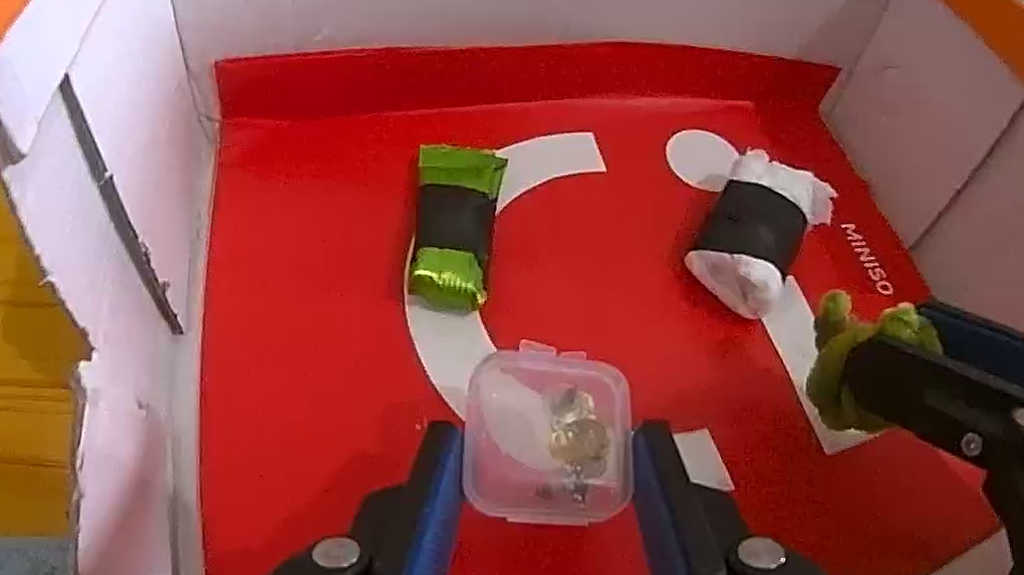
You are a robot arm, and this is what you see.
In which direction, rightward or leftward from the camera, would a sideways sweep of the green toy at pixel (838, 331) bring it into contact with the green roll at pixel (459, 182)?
Leftward
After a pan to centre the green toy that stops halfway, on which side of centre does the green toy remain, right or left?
Right
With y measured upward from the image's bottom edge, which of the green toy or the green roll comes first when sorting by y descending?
The green roll
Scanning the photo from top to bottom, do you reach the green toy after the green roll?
Yes
